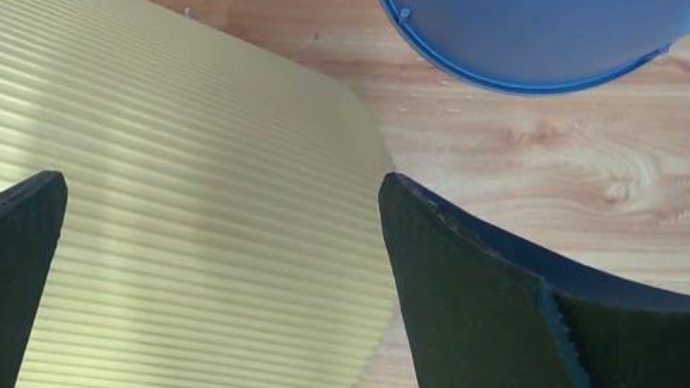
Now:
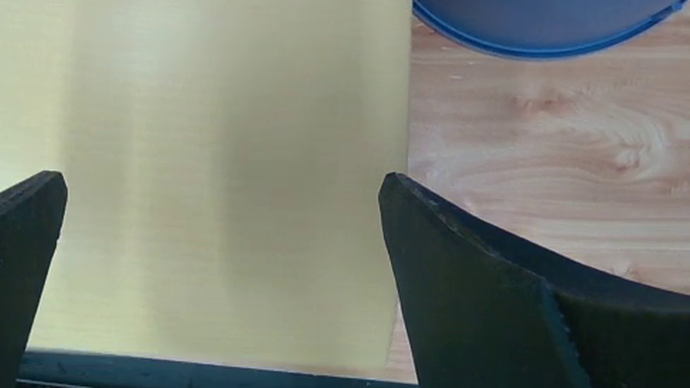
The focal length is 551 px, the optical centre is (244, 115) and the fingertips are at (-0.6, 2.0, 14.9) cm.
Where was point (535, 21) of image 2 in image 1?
[530, 60]
